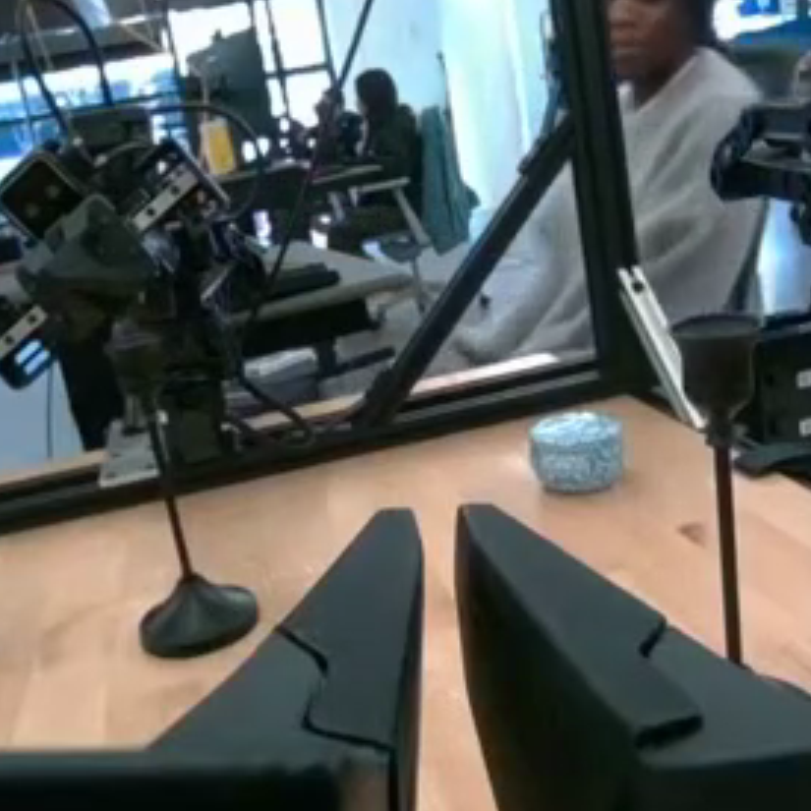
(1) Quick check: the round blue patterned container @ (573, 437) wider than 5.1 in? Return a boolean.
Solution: false
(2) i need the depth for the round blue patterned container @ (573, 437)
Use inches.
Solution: 24.6 in
